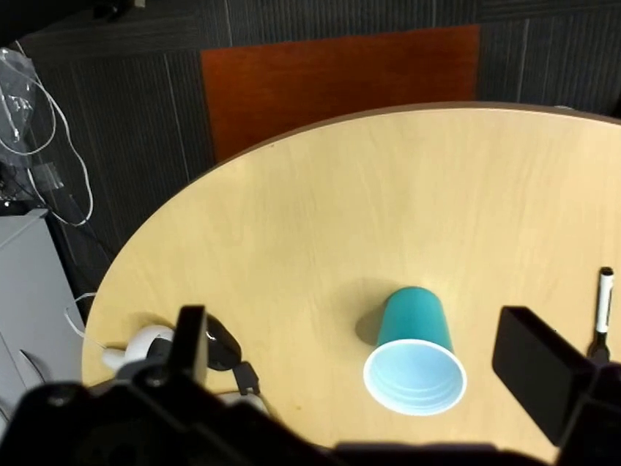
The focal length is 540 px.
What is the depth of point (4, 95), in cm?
153.1
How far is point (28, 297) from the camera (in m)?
1.534
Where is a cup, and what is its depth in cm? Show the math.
Position in the image: (416, 323)
Edges: (387, 301), (428, 414)
Span in pixels = √((428 − 387)² + (414 − 301)²) = 120 px
True span ≈ 12.6 cm
Depth = focal length × true span / span in pixels = 540 × 12.6 / 120 = 56.7 cm
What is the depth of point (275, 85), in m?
1.361
